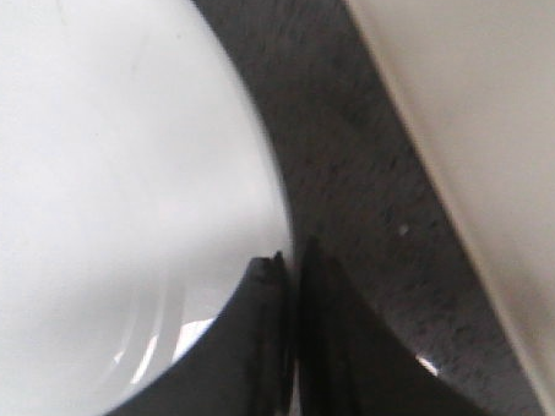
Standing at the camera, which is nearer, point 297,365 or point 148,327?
point 297,365

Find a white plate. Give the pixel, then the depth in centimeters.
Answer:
[53, 180], 16.4 centimeters

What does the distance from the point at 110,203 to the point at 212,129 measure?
0.113 ft

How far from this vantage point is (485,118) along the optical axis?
19.7 cm

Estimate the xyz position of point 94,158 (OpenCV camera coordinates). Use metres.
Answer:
(-0.048, -0.013, 0.161)

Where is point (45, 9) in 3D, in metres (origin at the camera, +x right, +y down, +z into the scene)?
(-0.060, -0.052, 0.156)

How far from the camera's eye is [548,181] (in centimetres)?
19.1

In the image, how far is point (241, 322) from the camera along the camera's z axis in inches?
3.71

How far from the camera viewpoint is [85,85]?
0.158m

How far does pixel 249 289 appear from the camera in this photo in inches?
4.24

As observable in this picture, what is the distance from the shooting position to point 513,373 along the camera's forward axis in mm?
195

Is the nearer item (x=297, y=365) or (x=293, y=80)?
(x=297, y=365)

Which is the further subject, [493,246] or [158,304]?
[493,246]

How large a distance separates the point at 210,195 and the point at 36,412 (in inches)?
3.19

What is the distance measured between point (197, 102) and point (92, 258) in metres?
0.051

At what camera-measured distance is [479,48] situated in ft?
0.648

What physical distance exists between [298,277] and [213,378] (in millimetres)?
50

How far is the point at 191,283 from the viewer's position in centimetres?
15.9
